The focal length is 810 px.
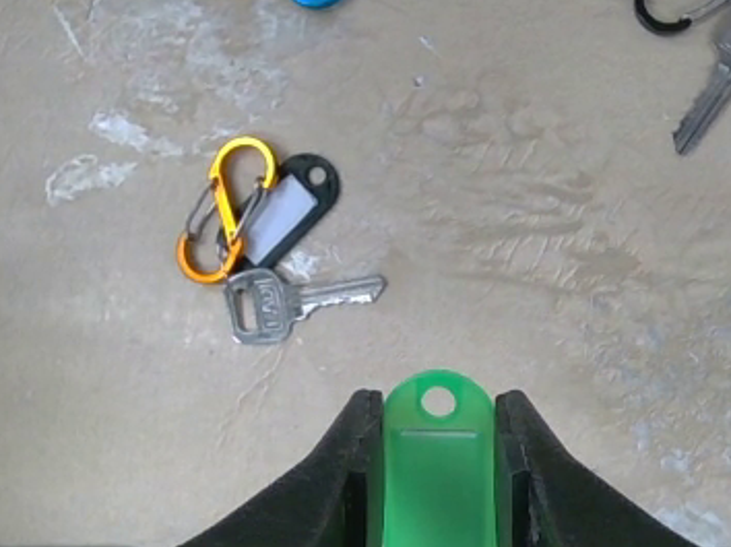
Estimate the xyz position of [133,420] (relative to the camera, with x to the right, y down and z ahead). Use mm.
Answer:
(-79, 50, 282)

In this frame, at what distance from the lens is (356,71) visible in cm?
27.5

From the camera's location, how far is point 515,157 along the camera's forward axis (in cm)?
26.5

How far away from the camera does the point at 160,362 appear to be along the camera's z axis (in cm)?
28.1

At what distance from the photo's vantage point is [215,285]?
0.917 feet

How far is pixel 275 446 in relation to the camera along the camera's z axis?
0.896ft

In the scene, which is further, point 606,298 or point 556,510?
point 606,298

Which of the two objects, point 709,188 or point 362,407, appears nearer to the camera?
point 362,407

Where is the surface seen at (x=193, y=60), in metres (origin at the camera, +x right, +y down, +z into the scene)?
(-0.058, -0.071, 0.285)

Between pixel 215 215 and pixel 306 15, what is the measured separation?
7.4cm

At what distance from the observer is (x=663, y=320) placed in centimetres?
25.3

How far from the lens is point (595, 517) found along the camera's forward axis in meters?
0.09

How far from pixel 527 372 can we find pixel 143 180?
0.14 meters

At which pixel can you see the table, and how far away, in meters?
(599, 230), 0.259 meters

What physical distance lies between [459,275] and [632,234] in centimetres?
5.8

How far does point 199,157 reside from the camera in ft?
0.93

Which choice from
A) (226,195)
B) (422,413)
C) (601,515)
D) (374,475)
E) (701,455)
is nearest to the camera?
(601,515)

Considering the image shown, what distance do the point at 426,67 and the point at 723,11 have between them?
9.8 cm
